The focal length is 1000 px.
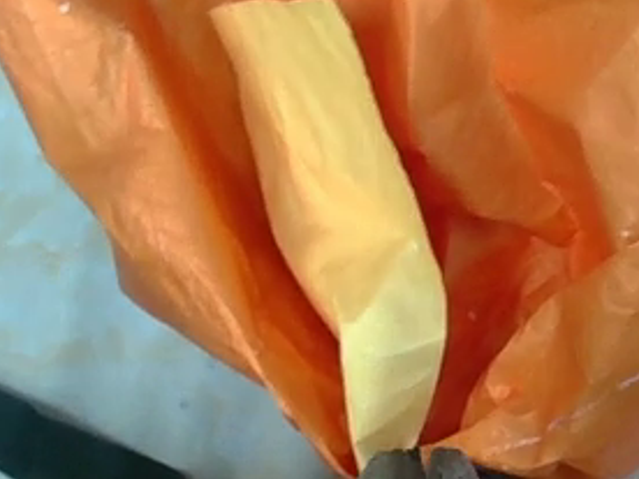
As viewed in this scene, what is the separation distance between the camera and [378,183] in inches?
7.25

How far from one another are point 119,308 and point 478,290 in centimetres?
14.3

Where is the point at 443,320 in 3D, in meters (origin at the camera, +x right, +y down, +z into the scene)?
(0.022, 0.015, 0.177)

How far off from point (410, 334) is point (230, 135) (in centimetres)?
6.6

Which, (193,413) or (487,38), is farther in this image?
(193,413)

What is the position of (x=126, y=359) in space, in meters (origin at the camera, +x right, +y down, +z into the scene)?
(-0.054, 0.035, 0.295)

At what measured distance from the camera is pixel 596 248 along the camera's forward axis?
6.60 inches

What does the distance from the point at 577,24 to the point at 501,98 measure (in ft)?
0.072

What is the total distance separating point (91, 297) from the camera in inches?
12.00

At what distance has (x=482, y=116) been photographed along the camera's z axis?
17.1cm

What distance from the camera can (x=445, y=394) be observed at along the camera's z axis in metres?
0.186

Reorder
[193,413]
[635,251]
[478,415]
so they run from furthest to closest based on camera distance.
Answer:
[193,413] → [478,415] → [635,251]

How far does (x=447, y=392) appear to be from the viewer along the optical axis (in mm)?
186

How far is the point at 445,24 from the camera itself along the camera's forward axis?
16.5cm

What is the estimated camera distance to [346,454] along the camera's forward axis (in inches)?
7.62

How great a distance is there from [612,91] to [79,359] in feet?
0.657

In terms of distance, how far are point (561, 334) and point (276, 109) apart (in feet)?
0.235

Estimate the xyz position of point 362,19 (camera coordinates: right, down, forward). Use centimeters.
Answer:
(0.9, -4.1, 19.3)

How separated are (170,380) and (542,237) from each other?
0.463 feet

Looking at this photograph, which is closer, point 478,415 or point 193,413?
point 478,415

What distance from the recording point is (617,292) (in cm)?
15.0

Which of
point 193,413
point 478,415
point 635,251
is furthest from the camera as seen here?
point 193,413
